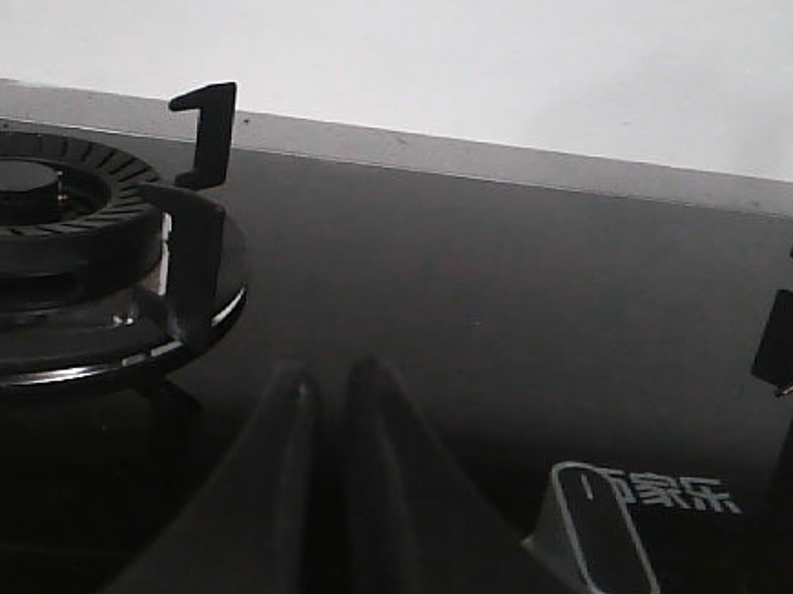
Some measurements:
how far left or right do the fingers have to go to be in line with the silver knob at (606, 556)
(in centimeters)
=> right by 5.5 cm
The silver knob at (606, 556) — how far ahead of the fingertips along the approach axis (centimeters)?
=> ~4.5 cm
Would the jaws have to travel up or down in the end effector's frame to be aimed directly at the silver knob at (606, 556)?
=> down
